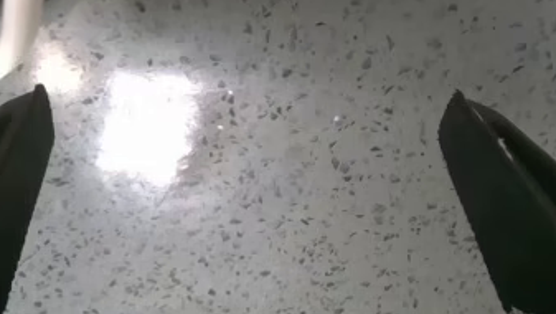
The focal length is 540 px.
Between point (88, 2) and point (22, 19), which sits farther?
point (88, 2)

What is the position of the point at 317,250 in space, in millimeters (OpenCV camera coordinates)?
(15, 37, 220)

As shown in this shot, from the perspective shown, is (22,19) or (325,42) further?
(325,42)

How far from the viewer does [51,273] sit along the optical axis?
0.209 metres

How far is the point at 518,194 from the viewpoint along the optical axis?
0.327 ft

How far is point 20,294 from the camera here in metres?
0.211

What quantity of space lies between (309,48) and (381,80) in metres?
0.029

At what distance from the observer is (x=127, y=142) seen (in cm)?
19.0

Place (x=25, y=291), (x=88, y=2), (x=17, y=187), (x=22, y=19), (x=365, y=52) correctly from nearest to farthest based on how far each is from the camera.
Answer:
(x=17, y=187) < (x=22, y=19) < (x=88, y=2) < (x=365, y=52) < (x=25, y=291)

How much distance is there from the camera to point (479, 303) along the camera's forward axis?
24.1 centimetres

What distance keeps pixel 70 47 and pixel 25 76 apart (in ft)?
0.064

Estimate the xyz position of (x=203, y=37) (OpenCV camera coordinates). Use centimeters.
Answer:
(-2.5, -4.0, 17.8)

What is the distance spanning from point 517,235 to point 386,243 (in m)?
0.123

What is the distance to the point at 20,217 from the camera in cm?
10.0

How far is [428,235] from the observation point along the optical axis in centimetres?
22.3

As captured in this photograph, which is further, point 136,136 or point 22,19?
point 136,136

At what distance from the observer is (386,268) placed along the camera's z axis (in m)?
0.228

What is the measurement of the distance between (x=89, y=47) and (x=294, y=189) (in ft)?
0.299

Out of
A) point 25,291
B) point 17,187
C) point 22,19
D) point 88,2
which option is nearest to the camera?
point 17,187

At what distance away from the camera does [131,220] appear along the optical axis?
20.3cm

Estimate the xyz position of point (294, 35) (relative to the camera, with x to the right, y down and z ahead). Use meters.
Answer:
(0.005, -0.041, 0.182)

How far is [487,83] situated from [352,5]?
0.189 ft

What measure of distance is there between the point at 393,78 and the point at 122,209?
0.362 feet
